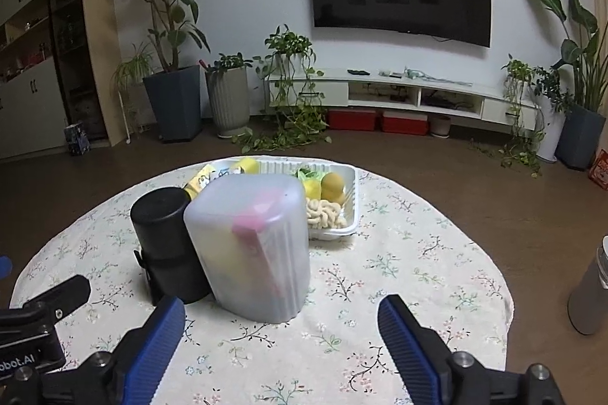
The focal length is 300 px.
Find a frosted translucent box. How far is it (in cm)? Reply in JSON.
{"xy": [253, 245], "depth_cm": 24.4}
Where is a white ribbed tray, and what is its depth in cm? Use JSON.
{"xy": [350, 204], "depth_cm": 43.2}
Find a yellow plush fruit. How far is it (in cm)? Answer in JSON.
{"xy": [332, 185], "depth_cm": 43.4}
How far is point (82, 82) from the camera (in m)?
1.946
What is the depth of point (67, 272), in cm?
36.8
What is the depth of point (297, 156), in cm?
171.9
